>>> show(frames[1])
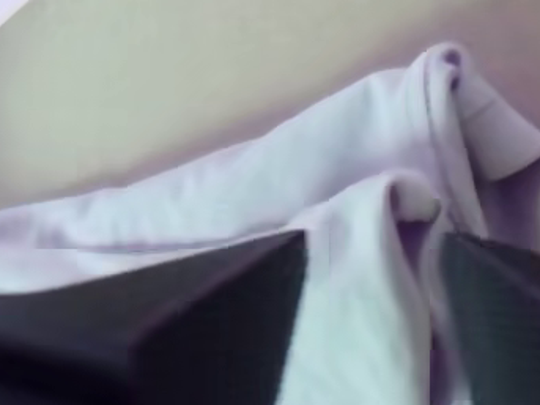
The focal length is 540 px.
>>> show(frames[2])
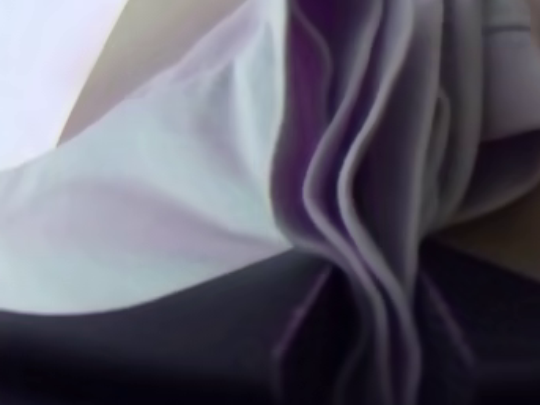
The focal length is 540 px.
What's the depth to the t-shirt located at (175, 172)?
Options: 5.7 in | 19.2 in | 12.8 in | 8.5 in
5.7 in
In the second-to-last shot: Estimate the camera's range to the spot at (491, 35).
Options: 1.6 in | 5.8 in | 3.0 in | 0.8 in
5.8 in
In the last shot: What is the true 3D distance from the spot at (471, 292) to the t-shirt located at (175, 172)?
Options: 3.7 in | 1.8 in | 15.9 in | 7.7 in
3.7 in
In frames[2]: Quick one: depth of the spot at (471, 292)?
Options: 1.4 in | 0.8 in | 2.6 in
2.6 in
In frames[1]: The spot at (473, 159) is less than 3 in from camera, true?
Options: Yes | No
No
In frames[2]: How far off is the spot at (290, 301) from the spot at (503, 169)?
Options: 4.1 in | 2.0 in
2.0 in
